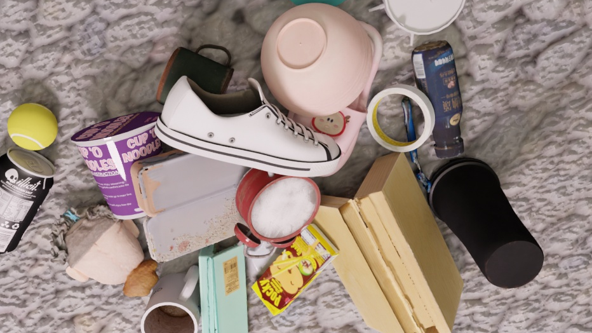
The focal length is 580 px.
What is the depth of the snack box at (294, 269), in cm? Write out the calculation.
Edge pixels: (326, 236), (262, 302)
Actual span across the line of sight: about 13.8 cm
Span in the image = sqrt((326 - 262)^2 + (302 - 236)^2) = 92 px
Depth = focal length * actual span / span in the image = 580 * 13.8 / 92 = 87.0 cm
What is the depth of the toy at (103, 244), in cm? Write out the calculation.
Edge pixels: (52, 250), (143, 251)
Actual span across the line of sight: about 13.7 cm
Span in the image = sqrt((143 - 52)^2 + (251 - 250)^2) = 91 px
Depth = focal length * actual span / span in the image = 580 * 13.7 / 91 = 87.3 cm
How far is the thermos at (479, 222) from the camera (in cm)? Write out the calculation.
Edge pixels: (445, 162), (526, 284)
Actual span across the line of sight: about 19.8 cm
Span in the image = sqrt((526 - 445)^2 + (284 - 162)^2) = 146 px
Depth = focal length * actual span / span in the image = 580 * 19.8 / 146 = 78.7 cm
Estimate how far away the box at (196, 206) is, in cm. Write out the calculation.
Edge pixels: (130, 168), (248, 168)
Actual span across the line of sight: about 16.4 cm
Span in the image = 248 - 130 = 118 px
Depth = focal length * actual span / span in the image = 580 * 16.4 / 118 = 80.6 cm
